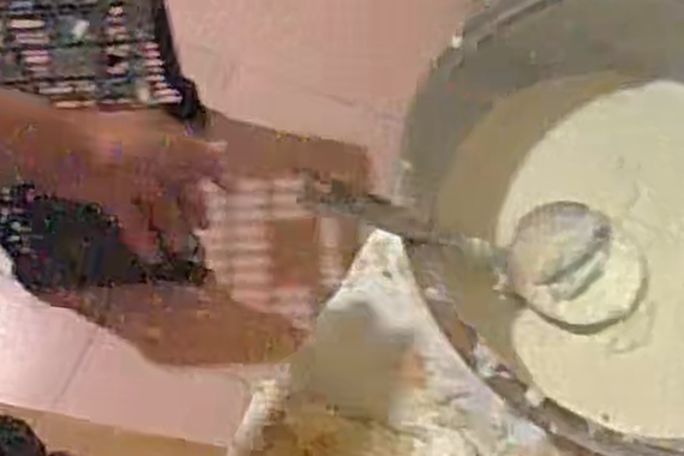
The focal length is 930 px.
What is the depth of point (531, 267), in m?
0.730
